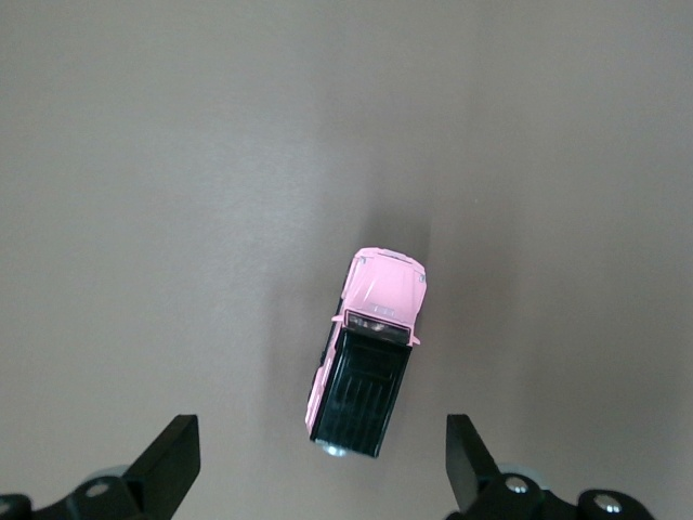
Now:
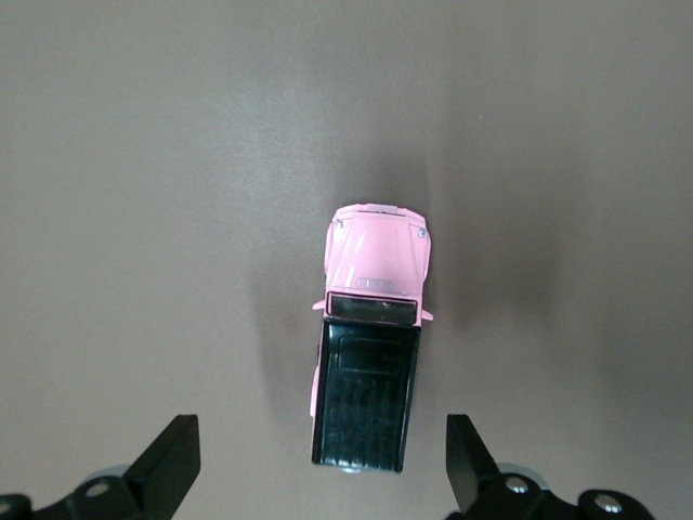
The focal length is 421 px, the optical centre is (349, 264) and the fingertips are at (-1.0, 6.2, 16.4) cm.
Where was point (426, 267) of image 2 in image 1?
[420, 303]
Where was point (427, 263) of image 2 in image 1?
[421, 301]
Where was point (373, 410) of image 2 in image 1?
[365, 404]
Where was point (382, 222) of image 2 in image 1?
[394, 265]
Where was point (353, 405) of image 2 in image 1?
[351, 399]
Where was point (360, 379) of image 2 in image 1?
[361, 379]
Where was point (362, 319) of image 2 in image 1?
[369, 334]
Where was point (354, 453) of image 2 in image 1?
[344, 437]
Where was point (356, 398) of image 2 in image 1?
[355, 393]
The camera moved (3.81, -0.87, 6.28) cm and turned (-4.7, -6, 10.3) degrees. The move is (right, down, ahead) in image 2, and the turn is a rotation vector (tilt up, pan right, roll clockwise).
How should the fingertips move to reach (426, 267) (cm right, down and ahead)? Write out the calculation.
Same point in image 1: (420, 303)
Lens distortion: small
Corrected for the turn = (420, 303) rotated by (4.7, 6, -10.3) degrees = (469, 251)
Parallax in x = 469 − 426 = 43 px
Pixels from centre = 469 − 349 = 120 px
Depth = (focal length × move right − pixels from centre × move ahead) / parallax = (421 × 3.81 − 120 × 6.28) / 43 = (1604.01 − 753.6) / 43 = 850.41 / 43 = 19.8 cm
Right of the camera = (x − centre x) × depth / focal length = (426 − 349) × 19.8 / 421 = 3.6 cm
Down from the camera = (y − centre y) × depth / focal length = (267 − 264) × 19.8 / 421 = 0.1 cm
Offset = (right, down, depth) − fingertips = (3.6, 0.1, 19.8) − (-1.0, 6.2, 16.4) = (4.6, -6.1, 3.4) cm
Between the fingers? no
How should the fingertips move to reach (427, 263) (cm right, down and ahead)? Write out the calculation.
Same point in image 1: (421, 301)
Lens distortion: small
Corrected for the turn = (421, 301) rotated by (4.7, 6, -10.3) degrees = (469, 249)
Parallax in x = 469 − 427 = 42 px
Pixels from centre = 469 − 349 = 120 px
Depth = (focal length × move right − pixels from centre × move ahead) / parallax = (421 × 3.81 − 120 × 6.28) / 42 = (1604.01 − 753.6) / 42 = 850.41 / 42 = 20.2 cm
Right of the camera = (x − centre x) × depth / focal length = (427 − 349) × 20.2 / 421 = 3.7 cm
Down from the camera = (y − centre y) × depth / focal length = (263 − 264) × 20.2 / 421 = 0.0 cm
Offset = (right, down, depth) − fingertips = (3.7, 0.0, 20.2) − (-1.0, 6.2, 16.4) = (4.7, -6.2, 3.8) cm
Between the fingers? no
